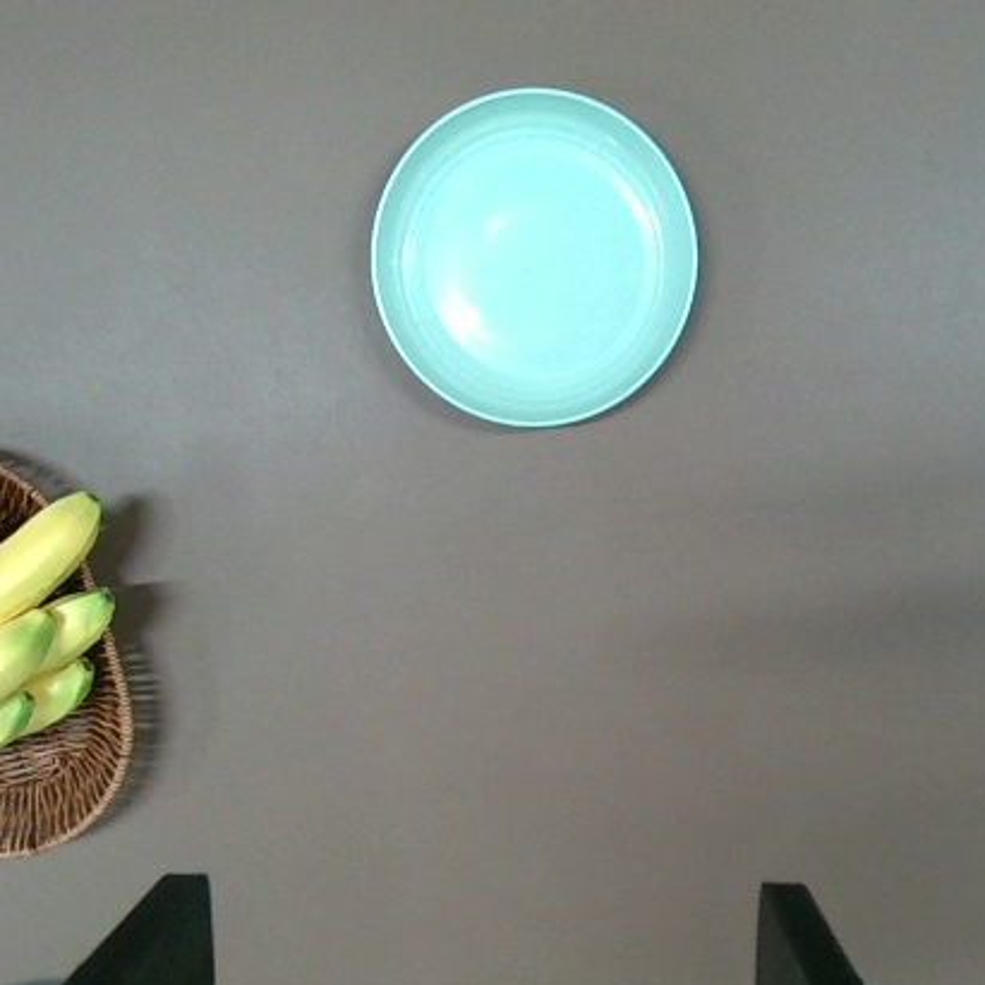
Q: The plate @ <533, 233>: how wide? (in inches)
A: Roughly 7.8 in.
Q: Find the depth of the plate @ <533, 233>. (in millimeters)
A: It's 579 mm away.
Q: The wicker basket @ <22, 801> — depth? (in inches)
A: 24.9 in from the camera.
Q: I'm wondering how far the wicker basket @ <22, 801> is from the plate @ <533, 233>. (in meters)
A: About 0.512 m, straight-line.
